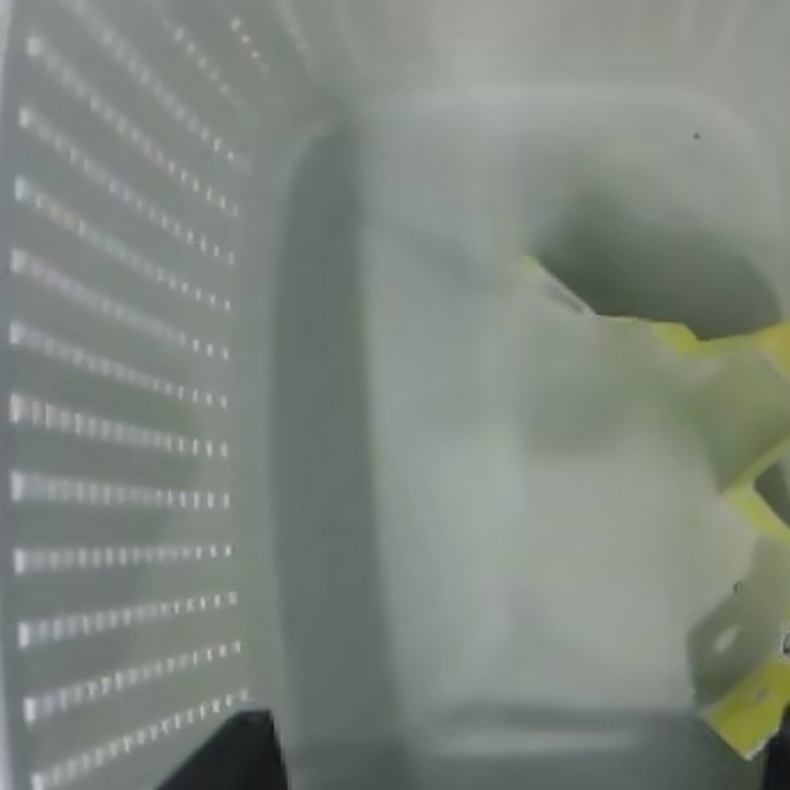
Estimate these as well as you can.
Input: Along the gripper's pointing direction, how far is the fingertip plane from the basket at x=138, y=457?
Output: Around 10.0 cm to go.
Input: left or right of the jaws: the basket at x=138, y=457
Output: Left, I think.
